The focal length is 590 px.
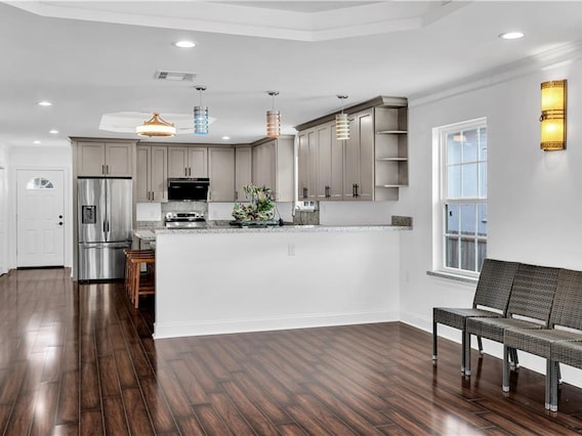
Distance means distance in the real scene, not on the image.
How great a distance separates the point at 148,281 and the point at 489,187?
4.92 m

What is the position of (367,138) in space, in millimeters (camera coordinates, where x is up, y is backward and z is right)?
(871, -6514, 837)

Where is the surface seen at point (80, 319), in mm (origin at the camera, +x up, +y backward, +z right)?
(-1126, -6583, -2325)

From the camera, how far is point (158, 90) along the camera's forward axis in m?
5.81

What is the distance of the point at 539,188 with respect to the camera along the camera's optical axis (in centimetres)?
462

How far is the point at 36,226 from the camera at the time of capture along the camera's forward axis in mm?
11895

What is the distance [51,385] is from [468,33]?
3760 millimetres

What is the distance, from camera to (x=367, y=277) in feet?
21.3

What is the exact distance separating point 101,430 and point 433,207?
3.85 meters

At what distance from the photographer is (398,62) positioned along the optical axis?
188 inches

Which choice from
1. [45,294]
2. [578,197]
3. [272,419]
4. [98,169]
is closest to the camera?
[272,419]

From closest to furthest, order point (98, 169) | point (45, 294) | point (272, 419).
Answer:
point (272, 419), point (45, 294), point (98, 169)

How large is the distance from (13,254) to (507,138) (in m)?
9.98

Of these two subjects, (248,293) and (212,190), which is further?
(212,190)

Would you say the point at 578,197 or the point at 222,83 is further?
the point at 222,83

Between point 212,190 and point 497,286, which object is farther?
point 212,190

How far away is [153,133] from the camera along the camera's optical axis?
6111mm

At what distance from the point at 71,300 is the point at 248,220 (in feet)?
8.82

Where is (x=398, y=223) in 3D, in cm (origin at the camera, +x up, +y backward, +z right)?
(-6, -661, 119)

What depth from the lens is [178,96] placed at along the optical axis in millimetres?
6145

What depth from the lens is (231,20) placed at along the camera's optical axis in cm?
392

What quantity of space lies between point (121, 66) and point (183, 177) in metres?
5.91

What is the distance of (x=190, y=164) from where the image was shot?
10708 mm
